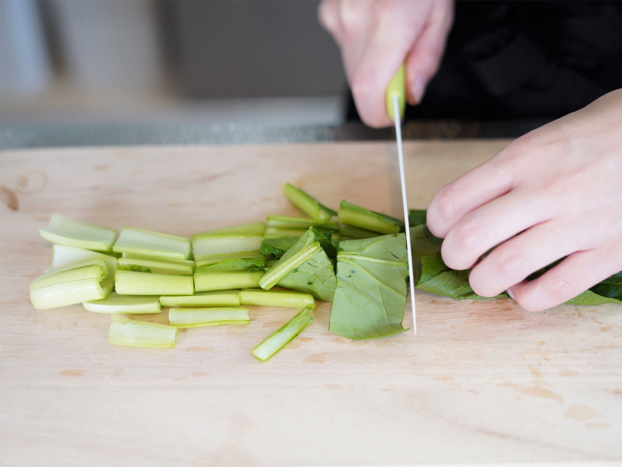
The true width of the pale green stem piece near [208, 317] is 9 mm.
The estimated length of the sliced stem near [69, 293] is 41 mm.
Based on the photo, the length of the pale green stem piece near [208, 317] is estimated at 39 mm.
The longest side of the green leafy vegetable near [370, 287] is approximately 51 mm.
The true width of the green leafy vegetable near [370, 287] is 33 mm.
